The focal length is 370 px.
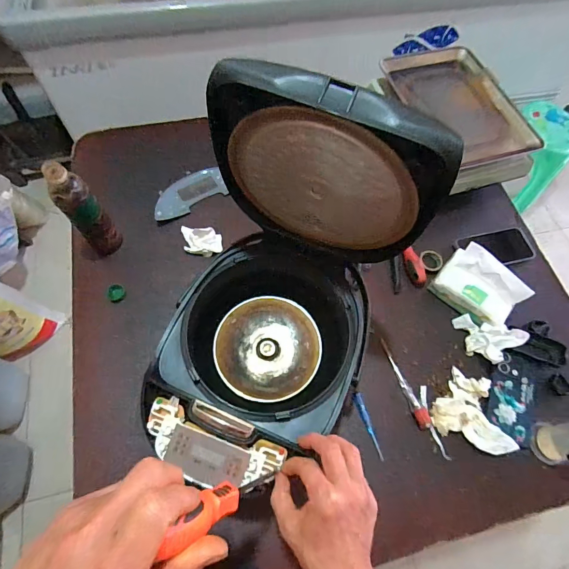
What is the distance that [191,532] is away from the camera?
23.6 centimetres

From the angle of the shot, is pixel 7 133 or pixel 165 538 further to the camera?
pixel 7 133

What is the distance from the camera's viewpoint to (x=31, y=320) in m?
1.289

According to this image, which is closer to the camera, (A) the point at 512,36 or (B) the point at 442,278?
(B) the point at 442,278

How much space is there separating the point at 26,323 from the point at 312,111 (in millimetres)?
1326

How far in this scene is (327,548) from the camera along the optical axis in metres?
0.354

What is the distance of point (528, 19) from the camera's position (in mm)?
1681

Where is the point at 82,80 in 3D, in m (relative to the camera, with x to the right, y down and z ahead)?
(-0.637, -0.645, 1.166)

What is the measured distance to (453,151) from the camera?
321mm

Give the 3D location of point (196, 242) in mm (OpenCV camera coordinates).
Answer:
(-179, -85, 748)

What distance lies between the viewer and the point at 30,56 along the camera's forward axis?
107.1 centimetres

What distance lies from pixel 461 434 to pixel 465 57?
2.708ft

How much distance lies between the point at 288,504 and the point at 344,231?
334 millimetres

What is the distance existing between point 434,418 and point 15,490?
4.150 feet

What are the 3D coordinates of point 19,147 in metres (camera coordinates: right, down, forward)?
(-1.186, -0.614, 1.650)

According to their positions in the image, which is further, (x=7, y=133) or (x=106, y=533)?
(x=7, y=133)

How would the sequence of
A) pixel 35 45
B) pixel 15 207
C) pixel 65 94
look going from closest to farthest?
pixel 35 45 → pixel 65 94 → pixel 15 207

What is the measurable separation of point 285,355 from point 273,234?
0.204m

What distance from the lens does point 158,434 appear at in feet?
1.433

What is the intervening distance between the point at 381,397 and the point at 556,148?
141.1 cm

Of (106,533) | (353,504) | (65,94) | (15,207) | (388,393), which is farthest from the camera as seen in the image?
(15,207)

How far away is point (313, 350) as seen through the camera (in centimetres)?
61.4

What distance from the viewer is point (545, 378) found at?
0.667 m
